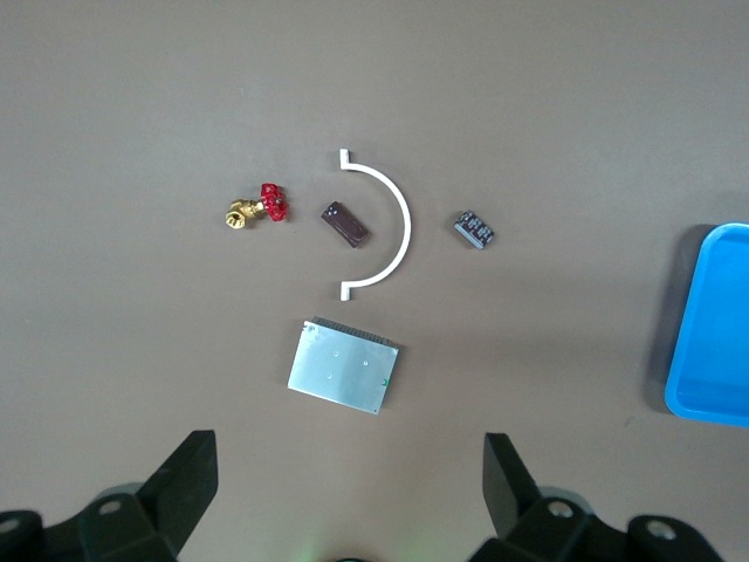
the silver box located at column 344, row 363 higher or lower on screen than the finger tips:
higher
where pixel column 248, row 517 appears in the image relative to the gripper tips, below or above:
below
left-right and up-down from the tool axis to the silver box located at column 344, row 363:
3.5 centimetres left, 8.0 centimetres down
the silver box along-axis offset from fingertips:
43.9 centimetres
